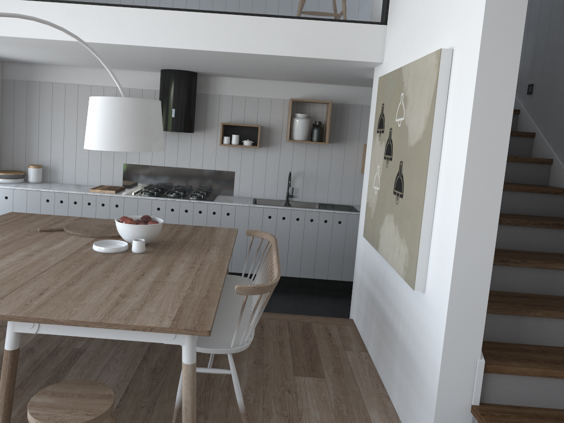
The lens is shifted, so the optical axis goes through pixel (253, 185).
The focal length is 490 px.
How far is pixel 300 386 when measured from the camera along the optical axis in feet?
9.90

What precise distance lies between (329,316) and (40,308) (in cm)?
310

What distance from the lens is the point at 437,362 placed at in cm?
227

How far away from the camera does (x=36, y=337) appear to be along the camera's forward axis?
342cm

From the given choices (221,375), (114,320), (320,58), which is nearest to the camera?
(114,320)

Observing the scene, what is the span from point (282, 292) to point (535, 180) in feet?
8.77

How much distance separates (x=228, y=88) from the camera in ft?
18.8

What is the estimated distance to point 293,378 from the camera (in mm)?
3119

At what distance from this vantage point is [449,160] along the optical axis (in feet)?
7.59

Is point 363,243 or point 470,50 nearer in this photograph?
point 470,50

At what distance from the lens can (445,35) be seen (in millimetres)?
2492

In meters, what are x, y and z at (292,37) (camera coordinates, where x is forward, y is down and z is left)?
(3.80, -1.15, -0.30)

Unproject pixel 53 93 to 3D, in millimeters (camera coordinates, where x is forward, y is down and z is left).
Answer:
(5777, -1086, 2387)

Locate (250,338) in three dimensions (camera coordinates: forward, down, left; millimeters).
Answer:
(2588, 814, 17)

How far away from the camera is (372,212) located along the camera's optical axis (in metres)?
3.53

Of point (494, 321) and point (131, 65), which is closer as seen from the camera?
point (494, 321)

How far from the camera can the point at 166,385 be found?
2.92m

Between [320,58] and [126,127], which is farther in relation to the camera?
[320,58]

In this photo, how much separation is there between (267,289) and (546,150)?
2496 millimetres

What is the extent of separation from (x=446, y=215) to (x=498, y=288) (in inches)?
31.8

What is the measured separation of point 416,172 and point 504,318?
0.87 m

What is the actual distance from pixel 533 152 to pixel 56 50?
414 centimetres

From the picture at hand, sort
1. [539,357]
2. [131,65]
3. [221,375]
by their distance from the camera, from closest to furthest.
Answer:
1. [539,357]
2. [221,375]
3. [131,65]
